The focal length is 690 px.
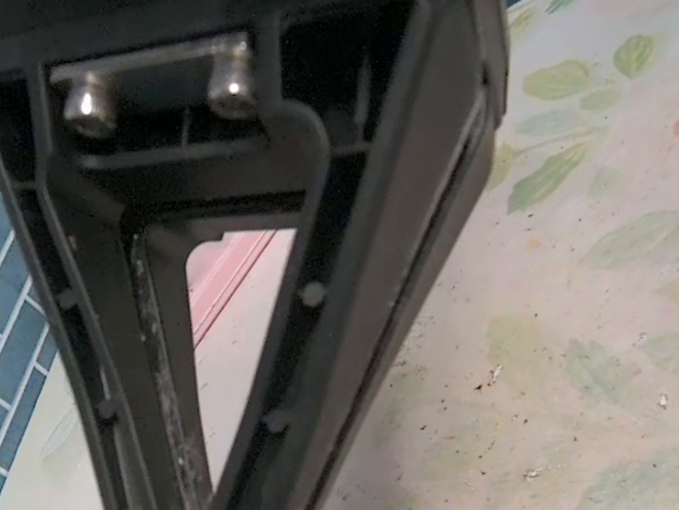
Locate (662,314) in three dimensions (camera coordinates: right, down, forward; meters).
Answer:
(0.141, 0.029, 0.340)

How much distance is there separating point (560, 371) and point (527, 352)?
0.022 m

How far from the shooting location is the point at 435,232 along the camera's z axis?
10.1 centimetres

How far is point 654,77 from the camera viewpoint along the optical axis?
44.8cm

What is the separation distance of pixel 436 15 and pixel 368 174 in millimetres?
16

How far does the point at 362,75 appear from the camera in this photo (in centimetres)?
8.2

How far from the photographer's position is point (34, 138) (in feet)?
0.323

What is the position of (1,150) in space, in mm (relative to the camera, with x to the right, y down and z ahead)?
(-48, -13, 94)

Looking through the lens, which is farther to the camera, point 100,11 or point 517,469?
point 517,469

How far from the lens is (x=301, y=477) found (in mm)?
84

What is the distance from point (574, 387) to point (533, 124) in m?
0.198

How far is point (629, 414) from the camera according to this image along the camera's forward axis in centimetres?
31.5

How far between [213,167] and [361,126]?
0.90 inches

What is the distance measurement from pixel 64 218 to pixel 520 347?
1.023 feet

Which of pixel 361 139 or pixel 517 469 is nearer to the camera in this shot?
pixel 361 139

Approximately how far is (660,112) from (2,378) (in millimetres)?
617

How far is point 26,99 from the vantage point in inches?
3.84

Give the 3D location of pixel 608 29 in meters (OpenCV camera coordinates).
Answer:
(0.163, -0.126, 0.503)

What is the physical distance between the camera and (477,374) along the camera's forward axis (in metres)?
0.374

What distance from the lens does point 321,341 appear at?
8.2cm
